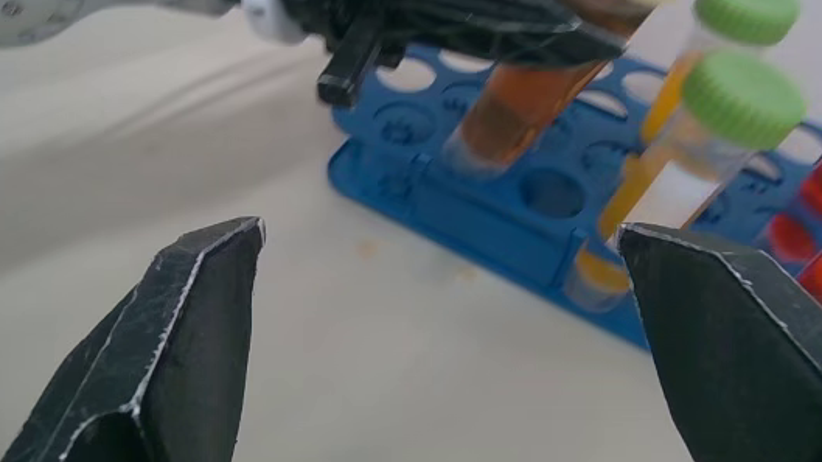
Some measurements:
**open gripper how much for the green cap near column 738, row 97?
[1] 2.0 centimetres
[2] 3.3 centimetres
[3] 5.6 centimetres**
[2] 3.3 centimetres

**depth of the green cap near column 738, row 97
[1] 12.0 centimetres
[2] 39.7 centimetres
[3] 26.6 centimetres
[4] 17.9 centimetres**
[4] 17.9 centimetres

